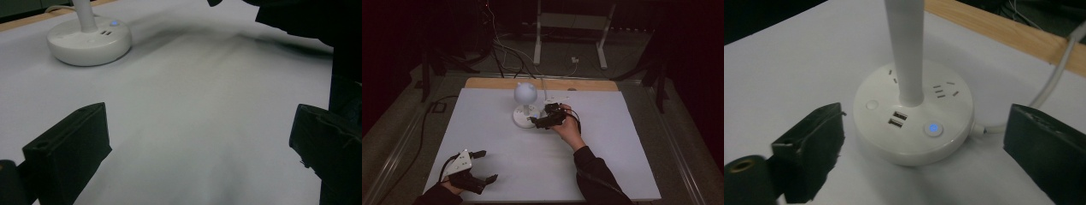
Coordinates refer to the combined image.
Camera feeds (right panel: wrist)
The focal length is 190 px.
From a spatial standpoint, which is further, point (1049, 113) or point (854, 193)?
point (1049, 113)

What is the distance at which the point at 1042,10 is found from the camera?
1417 millimetres

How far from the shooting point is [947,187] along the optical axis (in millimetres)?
156

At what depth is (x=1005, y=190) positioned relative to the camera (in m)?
0.152

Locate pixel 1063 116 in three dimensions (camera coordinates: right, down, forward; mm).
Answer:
(163, 14, 188)

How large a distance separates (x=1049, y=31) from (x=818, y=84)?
158.2 centimetres

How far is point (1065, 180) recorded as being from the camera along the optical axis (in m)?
0.062

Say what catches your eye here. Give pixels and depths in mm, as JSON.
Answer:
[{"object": "small blank round button", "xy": [872, 104], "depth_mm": 177}]

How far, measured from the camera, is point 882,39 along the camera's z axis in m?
0.289

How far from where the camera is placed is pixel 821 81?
0.798 ft

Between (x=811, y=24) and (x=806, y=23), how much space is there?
1.2 centimetres

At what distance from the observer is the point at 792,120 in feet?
0.686

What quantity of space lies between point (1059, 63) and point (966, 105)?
0.154 meters

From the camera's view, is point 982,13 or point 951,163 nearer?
point 951,163

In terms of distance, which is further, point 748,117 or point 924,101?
point 748,117

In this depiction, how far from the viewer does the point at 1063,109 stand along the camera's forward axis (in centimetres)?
19.2

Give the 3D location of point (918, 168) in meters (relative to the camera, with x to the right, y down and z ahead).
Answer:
(0.012, 0.060, 0.167)
